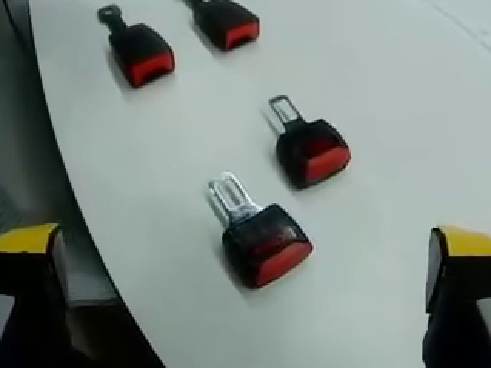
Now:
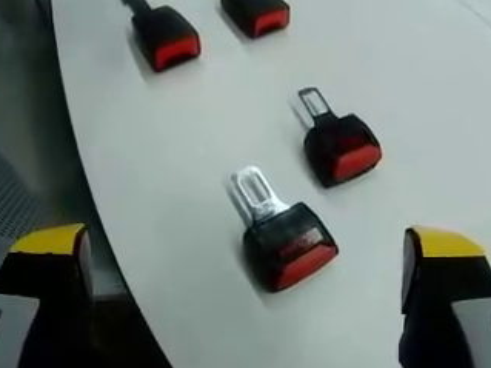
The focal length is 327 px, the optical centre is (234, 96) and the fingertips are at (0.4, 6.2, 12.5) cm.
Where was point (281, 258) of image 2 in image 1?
[258, 256]
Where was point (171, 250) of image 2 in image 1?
[156, 254]
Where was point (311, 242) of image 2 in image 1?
[286, 240]
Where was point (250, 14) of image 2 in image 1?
[221, 28]
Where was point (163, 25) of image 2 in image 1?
[139, 42]
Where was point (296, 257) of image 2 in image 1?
[272, 255]
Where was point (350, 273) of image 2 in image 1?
[326, 268]
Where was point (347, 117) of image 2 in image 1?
[316, 122]
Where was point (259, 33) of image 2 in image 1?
[230, 45]
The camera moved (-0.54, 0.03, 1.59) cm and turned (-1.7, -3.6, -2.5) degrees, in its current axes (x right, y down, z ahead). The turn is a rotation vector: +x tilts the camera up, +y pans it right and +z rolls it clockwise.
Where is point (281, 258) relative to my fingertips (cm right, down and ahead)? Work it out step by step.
Same point in image 1: (258, 256)
Lens distortion: significant, but it mostly cancels in the depth
Corrected for the turn = (258, 256) rotated by (1.7, 3.6, 2.5) degrees = (272, 246)
Parallax in y = 246 − 258 = -12 px
Pixels from centre = 246 − 96 = 150 px
Depth = (focal length × move down − pixels from centre × move ahead) ÷ parallax = (327 × 0.03 − 150 × 1.59) ÷ (-12) = (9.81 − 238.5) ÷ (-12) = -228.69 ÷ (-12) = 19.1 cm
Right of the camera ≈ 3.0 cm
Down from the camera ≈ 10.5 cm
Offset = (right, down, depth) − fingertips = (3.0, 10.5, 19.1) − (0.4, 6.2, 12.5) = (2.6, 4.3, 6.6) cm
Would the fingertips close on that exact spot? no
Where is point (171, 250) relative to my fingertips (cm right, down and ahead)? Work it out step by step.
Same point in image 1: (156, 254)
Lens distortion: too large to triangulate
Estimated depth ≈ 20.7 cm
Right of the camera ≈ -4.4 cm
Down from the camera ≈ 10.7 cm
Offset = (right, down, depth) − fingertips = (-4.4, 10.7, 20.7) − (0.4, 6.2, 12.5) = (-4.8, 4.5, 8.2) cm
Would the fingertips close on that exact spot? no
